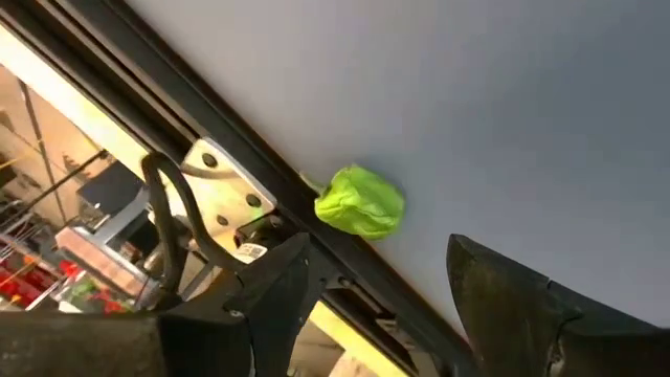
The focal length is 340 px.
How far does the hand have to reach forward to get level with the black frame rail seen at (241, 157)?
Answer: 70 mm
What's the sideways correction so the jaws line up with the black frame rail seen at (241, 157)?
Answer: Left 59 mm
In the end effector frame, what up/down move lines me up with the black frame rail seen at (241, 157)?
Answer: Up 13 mm
